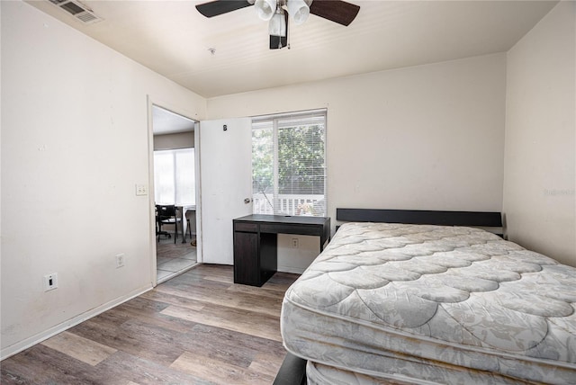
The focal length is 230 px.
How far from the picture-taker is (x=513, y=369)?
2.02ft

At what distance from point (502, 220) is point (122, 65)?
159 inches

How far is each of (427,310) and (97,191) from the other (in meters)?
2.53

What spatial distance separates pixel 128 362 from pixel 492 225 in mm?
3224

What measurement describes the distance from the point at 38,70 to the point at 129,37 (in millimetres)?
705

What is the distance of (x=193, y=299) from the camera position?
2229mm

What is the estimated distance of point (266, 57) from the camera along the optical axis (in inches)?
89.2

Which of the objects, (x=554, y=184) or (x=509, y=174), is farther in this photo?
(x=509, y=174)

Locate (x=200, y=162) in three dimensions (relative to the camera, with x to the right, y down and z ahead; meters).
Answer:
(-1.27, -0.44, 3.29)

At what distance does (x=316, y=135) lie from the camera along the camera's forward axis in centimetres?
293

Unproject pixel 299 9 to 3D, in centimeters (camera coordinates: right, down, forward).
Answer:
(6, -106, 131)

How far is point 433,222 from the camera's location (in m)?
2.39

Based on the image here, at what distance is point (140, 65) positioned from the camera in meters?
2.40

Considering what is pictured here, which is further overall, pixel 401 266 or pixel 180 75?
pixel 180 75

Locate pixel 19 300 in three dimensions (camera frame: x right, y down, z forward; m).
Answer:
(-1.83, 0.74, 1.55)

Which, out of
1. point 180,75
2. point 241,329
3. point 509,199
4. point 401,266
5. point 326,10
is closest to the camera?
point 401,266

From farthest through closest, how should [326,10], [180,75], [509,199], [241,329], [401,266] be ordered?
1. [180,75]
2. [509,199]
3. [241,329]
4. [326,10]
5. [401,266]

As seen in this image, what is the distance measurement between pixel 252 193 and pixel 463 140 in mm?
2496

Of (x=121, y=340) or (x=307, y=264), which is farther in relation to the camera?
(x=307, y=264)

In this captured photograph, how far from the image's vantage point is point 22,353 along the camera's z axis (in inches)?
60.0

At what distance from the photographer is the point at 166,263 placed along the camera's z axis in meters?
3.30

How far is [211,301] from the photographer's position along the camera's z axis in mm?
2191

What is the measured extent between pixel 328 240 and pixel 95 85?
2.82m
